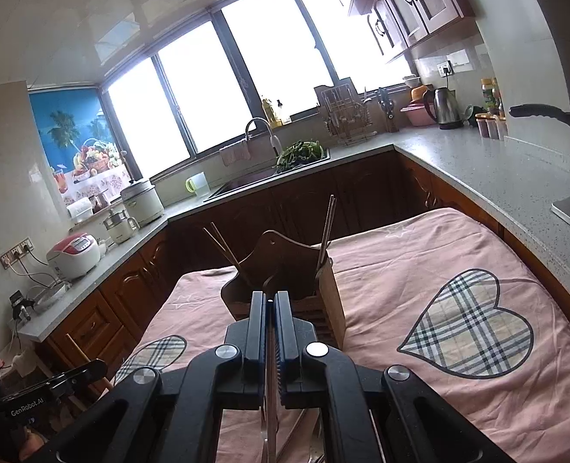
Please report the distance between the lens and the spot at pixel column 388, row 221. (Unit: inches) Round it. Roughly 55 in from the viewpoint.
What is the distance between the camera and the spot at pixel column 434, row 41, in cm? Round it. Depth: 89 cm.
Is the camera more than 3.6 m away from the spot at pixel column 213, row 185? no
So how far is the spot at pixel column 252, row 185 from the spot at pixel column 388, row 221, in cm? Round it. They're about 78 cm apart.
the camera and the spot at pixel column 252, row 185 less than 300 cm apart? yes
